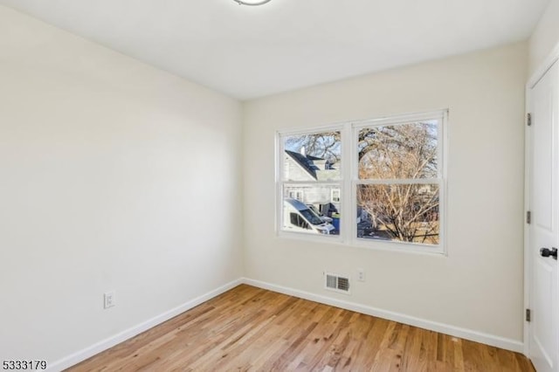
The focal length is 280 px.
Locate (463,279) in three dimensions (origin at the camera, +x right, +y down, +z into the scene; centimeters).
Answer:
(163, 83, 246)

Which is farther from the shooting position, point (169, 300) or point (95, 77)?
point (169, 300)

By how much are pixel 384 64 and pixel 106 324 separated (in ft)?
11.1

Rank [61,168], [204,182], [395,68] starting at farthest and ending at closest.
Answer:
[204,182] → [395,68] → [61,168]

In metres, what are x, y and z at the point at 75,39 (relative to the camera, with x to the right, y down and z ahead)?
(-1.59, -1.14, 2.16)

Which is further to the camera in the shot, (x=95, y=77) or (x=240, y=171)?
(x=240, y=171)

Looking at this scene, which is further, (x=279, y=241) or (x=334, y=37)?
(x=279, y=241)

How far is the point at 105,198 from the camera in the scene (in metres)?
2.33

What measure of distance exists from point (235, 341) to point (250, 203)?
70.0 inches

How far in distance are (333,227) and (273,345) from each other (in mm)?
1415

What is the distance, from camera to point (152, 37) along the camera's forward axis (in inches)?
86.5

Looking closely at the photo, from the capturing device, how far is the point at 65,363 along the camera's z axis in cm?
206

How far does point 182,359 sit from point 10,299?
123 cm

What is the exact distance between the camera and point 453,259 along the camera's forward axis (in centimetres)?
251

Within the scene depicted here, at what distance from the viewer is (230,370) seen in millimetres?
2064

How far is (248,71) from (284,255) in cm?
220

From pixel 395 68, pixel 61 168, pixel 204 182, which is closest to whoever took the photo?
pixel 61 168

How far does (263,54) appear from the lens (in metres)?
2.47

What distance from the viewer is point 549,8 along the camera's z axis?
1.74m

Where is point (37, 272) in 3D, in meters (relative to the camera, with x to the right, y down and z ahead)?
(-1.70, 0.60, 1.95)

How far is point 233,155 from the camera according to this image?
371 centimetres

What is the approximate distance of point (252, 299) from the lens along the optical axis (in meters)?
3.34

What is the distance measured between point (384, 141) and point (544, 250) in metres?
1.58
